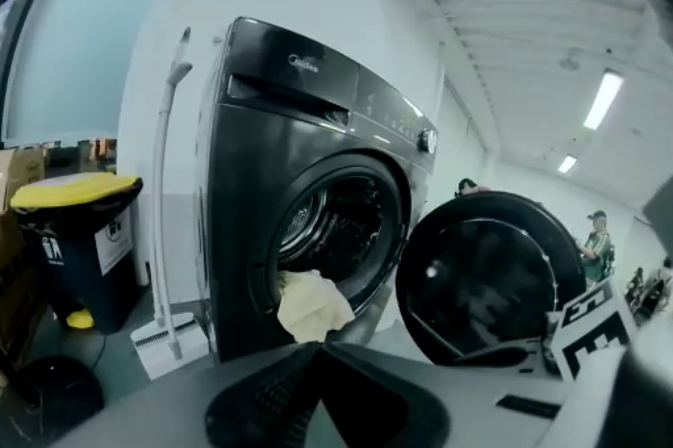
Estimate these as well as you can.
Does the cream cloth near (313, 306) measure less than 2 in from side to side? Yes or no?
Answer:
no
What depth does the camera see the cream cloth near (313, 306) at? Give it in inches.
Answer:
About 14.9 in from the camera.
